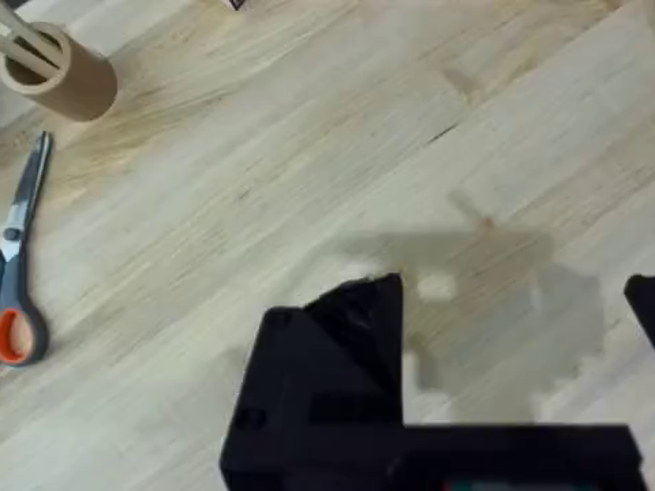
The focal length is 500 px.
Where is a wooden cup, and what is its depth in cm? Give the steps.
Position in the image: (77, 93)
Edge pixels: (40, 103), (79, 46)
Size in the image = √((79 - 40)² + (103 - 46)²) = 69 px
Physical size ≈ 5.4 cm
Depth = focal length × physical size / size in the image = 500 × 5.4 / 69 = 39.1 cm
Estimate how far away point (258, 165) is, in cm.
42.4
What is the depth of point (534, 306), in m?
0.405
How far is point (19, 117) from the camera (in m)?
0.435
